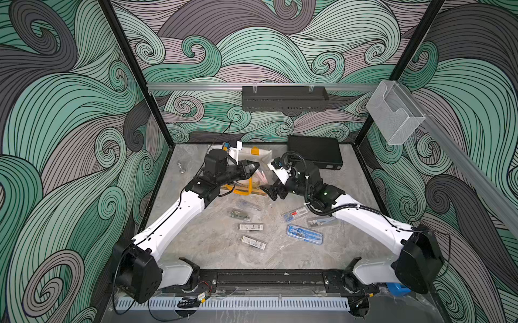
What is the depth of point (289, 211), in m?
0.941
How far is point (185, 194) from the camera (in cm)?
53.7
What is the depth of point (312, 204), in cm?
59.7
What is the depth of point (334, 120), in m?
1.154
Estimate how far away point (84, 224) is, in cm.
65.1
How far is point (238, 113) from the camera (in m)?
1.128
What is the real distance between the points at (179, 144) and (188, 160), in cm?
16.3
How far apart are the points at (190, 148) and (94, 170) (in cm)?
55.9
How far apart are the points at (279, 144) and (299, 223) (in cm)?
50.6
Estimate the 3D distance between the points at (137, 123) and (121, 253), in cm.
71.5
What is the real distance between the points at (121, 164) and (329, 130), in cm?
111.2
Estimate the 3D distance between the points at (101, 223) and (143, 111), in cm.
55.0
